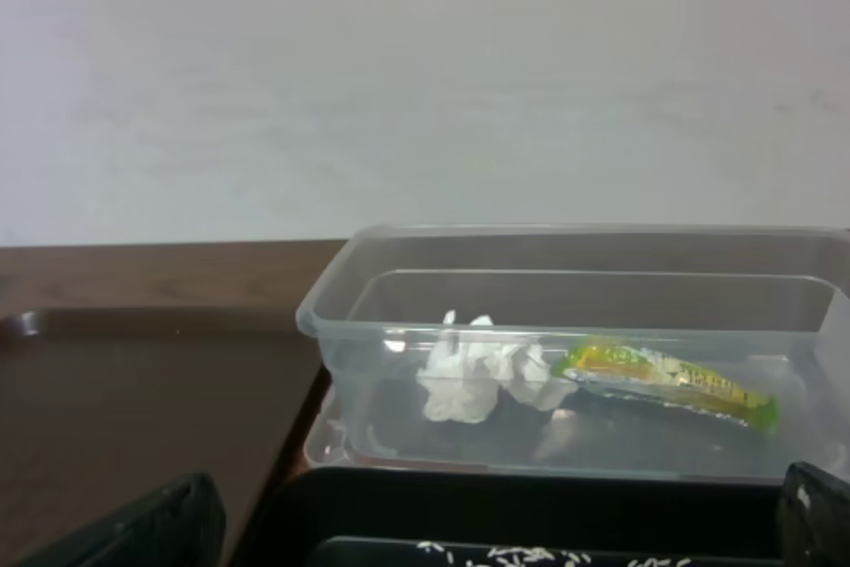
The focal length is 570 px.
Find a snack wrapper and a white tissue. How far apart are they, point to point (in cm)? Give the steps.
Snack wrapper: pixel (616, 371), depth: about 28.2 cm
White tissue: pixel (487, 362), depth: about 28.3 cm
Offset in the image plane: about 6.4 cm
Depth offset = 28.3 - 28.2 = 0.1 cm
Straight-line distance = sqrt(offset in the image plane^2 + depth offset^2) = sqrt(6.4^2 + 0.1^2) = 6.4 cm
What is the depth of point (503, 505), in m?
0.273
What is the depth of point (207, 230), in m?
0.621
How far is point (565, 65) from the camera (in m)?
0.528
